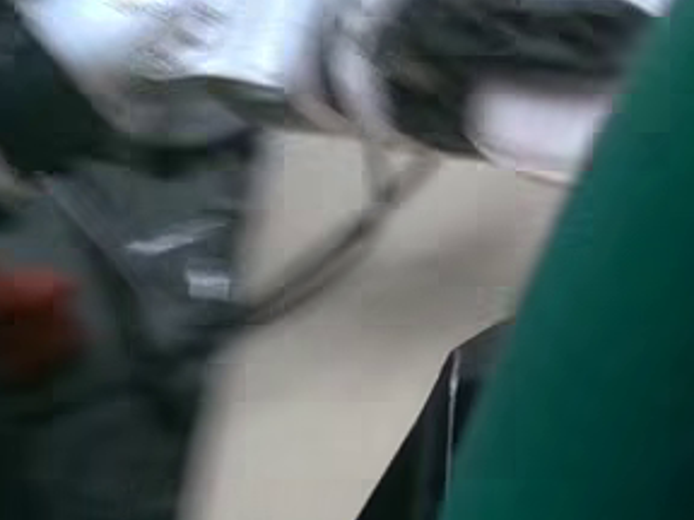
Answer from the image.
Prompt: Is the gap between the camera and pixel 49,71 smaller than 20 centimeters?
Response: Nope.

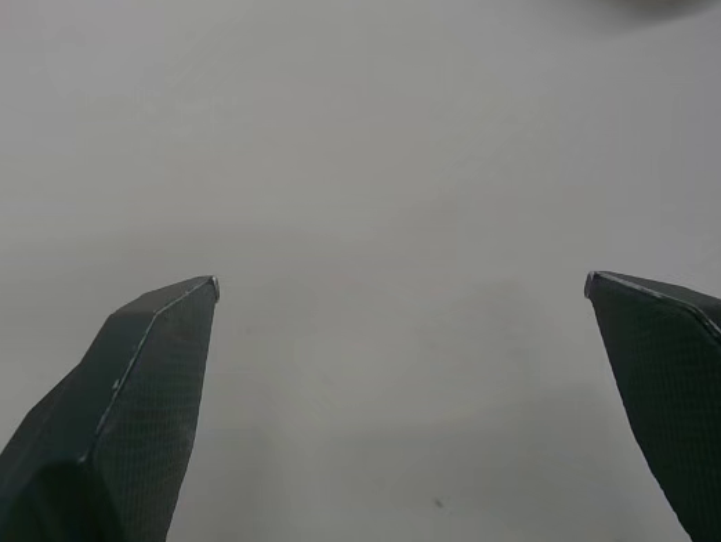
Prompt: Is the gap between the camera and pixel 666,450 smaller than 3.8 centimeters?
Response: Nope.

